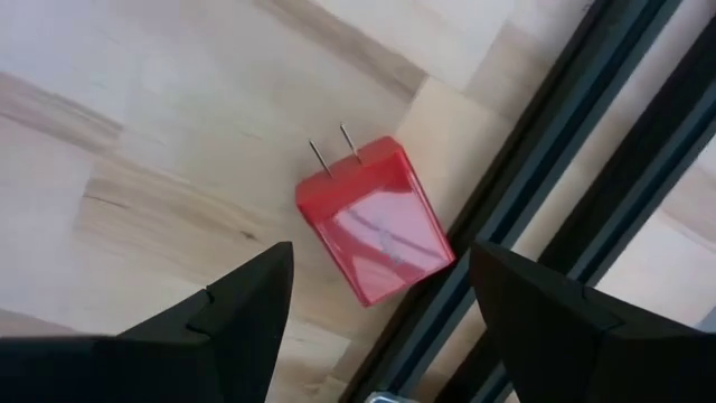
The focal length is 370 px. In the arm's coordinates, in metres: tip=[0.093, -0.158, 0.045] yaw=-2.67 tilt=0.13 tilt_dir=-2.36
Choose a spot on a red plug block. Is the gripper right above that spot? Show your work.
Red plug block: pixel (361, 202)
Spot straight below the gripper: (371, 218)
Offset right in the image ≈ -0.004 m
Offset up in the image ≈ 0.008 m
Image right, in the arm's axes = (cos(yaw), sin(yaw)) = (cos(-2.67), sin(-2.67)) = (-0.891, -0.454)
Image up, in the arm's axes = (-sin(yaw), cos(yaw)) = (0.454, -0.891)
Move = offset right × image right + offset up × image up = -0.004 × (-0.891, -0.454) + 0.008 × (0.454, -0.891) = (0.007, -0.005) m
New position = tip + move = (0.093, -0.158) + (0.007, -0.005) = (0.100, -0.163) m
Distance to move = √(0.007² + (-0.005)²) = 0.009 m
Lined up (within 0.02 m)? 0.009 < 0.02, so yes
